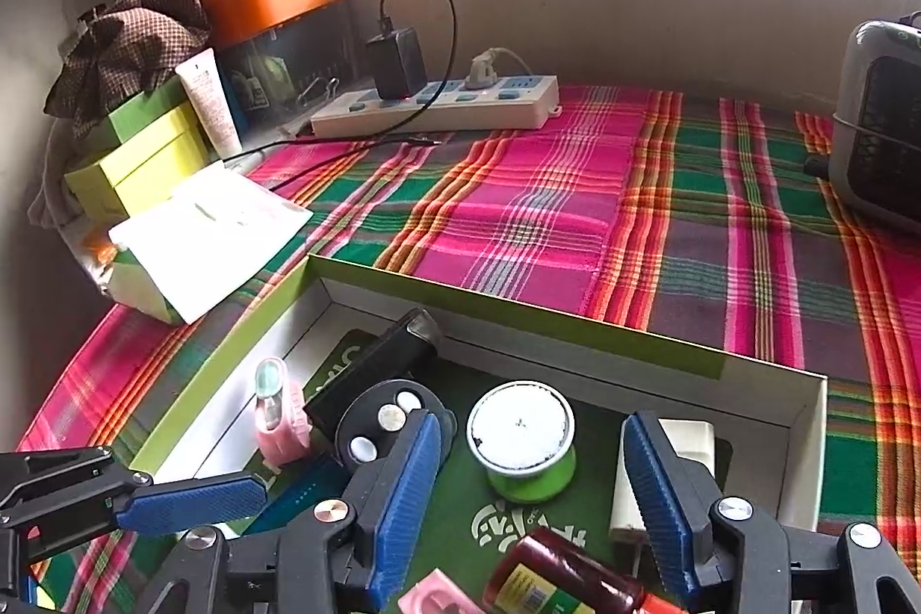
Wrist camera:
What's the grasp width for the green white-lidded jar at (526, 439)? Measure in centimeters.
Close to 3.3 cm.
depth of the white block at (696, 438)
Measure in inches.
About 5.6 in.
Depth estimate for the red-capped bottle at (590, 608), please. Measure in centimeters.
I'd say 10.1 cm.
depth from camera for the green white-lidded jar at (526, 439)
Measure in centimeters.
Around 13.9 cm.
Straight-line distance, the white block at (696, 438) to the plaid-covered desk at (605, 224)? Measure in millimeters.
Approximately 154 mm.
